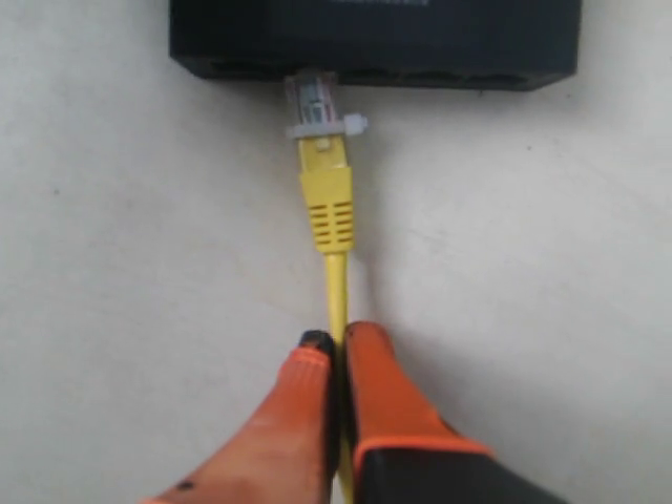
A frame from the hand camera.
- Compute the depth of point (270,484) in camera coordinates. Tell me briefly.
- About 6 centimeters.
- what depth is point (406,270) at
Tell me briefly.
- 13 centimeters from the camera.
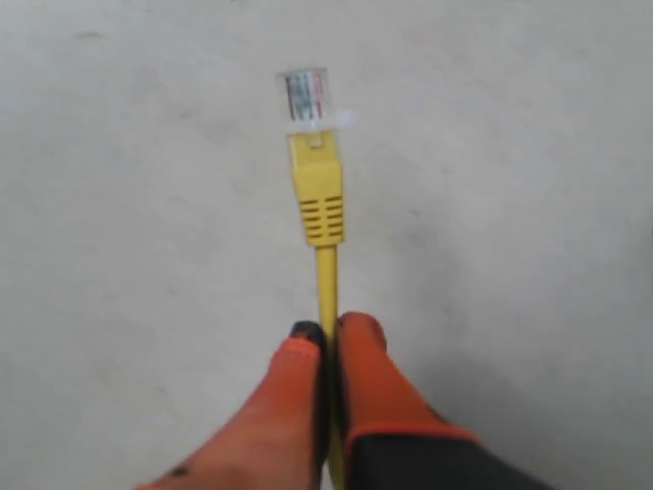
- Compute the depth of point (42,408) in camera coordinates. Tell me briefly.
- About 18 centimeters.
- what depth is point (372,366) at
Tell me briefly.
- 9 centimeters from the camera.
